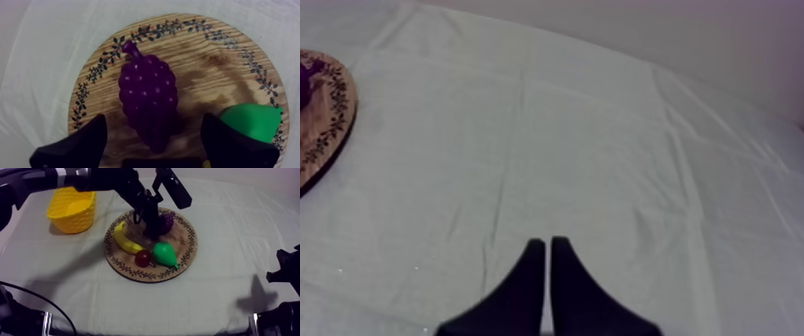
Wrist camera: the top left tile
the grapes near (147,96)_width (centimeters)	6.5
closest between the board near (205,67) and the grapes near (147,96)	grapes
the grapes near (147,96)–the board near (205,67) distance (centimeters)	9.3
